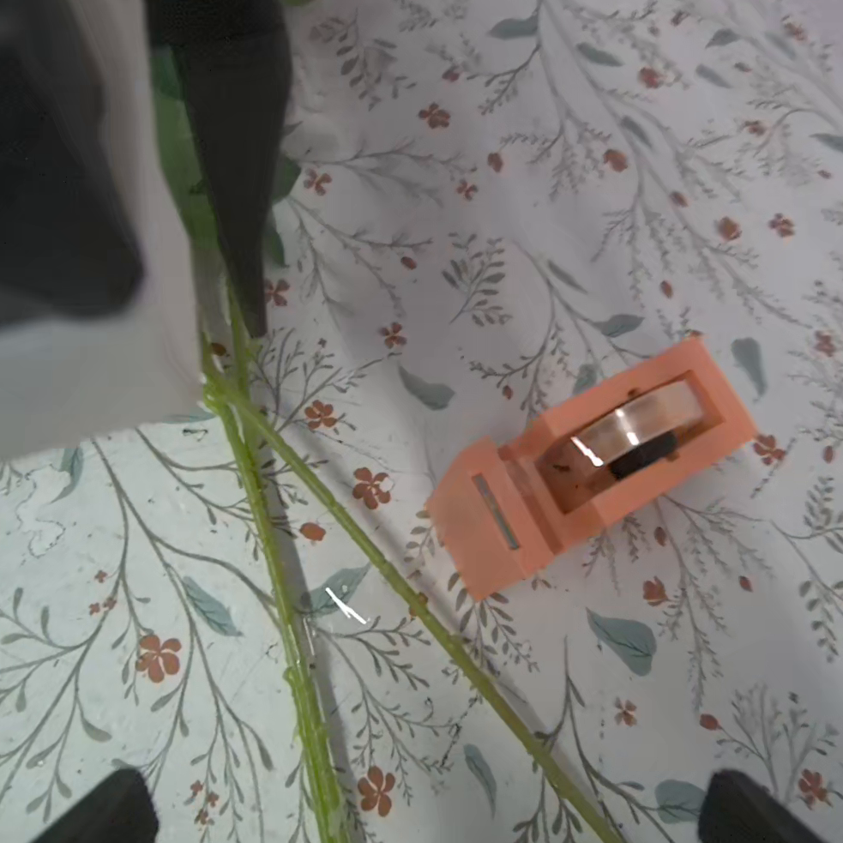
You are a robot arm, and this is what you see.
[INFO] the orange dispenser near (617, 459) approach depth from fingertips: 0.123 m
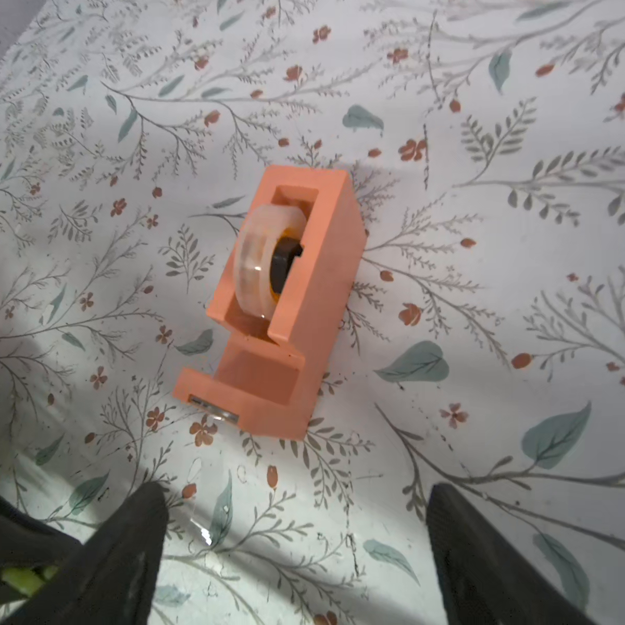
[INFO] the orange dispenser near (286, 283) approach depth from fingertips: 0.073 m
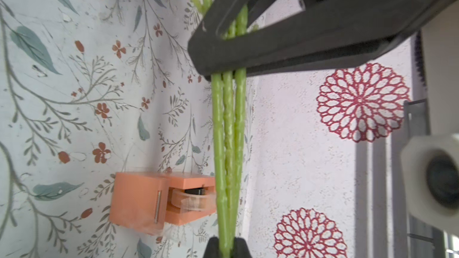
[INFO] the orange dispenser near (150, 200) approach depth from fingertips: 0.068 m
